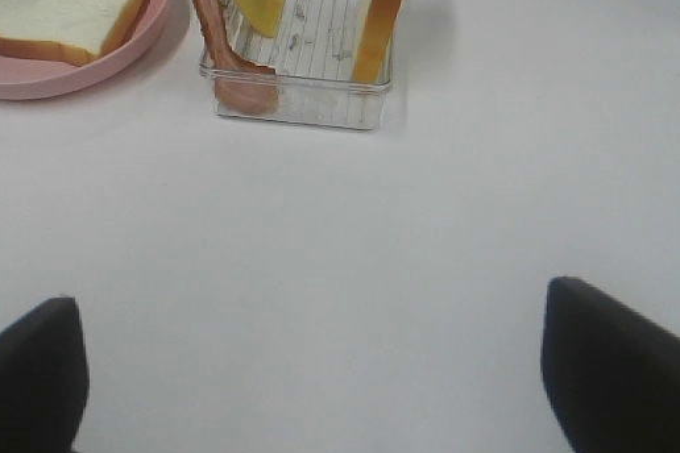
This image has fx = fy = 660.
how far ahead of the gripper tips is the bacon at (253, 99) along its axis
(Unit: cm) Roughly 34.9 cm
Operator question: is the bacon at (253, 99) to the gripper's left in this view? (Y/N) Y
